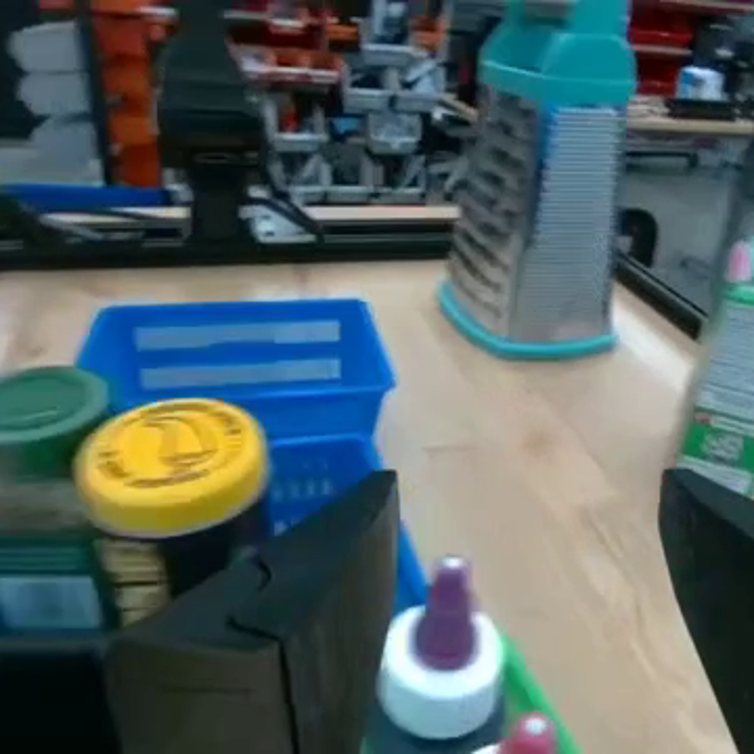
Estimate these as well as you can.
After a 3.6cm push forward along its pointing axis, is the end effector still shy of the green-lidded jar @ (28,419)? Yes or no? Yes
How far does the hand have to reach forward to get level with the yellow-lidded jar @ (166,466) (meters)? 0.068m
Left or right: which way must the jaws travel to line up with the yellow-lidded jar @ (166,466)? Left
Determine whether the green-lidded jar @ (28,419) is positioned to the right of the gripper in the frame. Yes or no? No
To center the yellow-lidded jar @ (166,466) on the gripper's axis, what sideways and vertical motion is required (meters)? Left 0.092m and down 0.029m
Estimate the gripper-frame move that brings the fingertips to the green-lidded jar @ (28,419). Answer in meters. Left 0.138m, down 0.023m and forward 0.084m
